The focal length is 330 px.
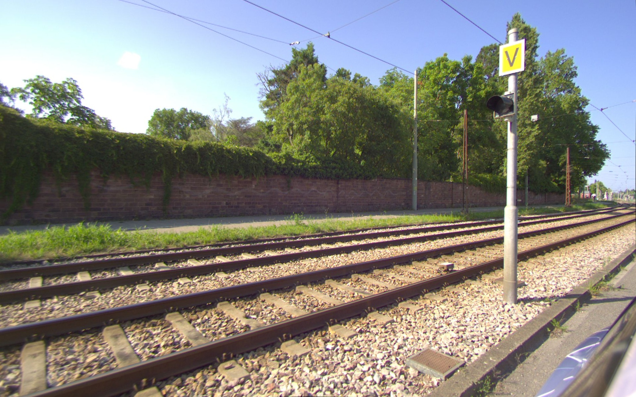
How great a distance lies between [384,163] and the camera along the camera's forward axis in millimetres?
24544

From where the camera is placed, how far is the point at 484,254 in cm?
845

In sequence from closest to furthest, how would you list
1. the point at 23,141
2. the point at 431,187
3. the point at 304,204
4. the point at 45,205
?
the point at 23,141, the point at 45,205, the point at 304,204, the point at 431,187

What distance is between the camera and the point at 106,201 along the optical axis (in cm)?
1230

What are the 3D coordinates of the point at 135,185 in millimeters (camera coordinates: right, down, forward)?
(-6905, -364, 12782)

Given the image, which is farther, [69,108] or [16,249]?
[69,108]

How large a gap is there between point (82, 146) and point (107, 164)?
0.96 metres

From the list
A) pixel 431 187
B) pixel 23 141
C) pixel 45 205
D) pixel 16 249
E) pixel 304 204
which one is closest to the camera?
pixel 16 249

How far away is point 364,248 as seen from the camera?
873cm

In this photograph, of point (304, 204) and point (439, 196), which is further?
point (439, 196)

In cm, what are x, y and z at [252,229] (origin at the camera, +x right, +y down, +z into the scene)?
(-197, 107, 1064)

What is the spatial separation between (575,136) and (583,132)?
250 inches

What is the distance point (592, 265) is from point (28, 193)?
51.5 feet

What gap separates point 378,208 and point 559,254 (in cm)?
1464

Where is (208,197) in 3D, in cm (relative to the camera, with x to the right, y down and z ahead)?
(-474, 13, 1487)

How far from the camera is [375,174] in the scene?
22.3 metres

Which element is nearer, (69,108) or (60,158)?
(60,158)

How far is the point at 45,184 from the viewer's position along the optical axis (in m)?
11.1

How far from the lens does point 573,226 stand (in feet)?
53.2

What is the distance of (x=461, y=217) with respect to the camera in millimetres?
18570

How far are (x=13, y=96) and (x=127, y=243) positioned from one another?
1132cm

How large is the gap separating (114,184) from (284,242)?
7.23m

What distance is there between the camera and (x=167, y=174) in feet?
43.8
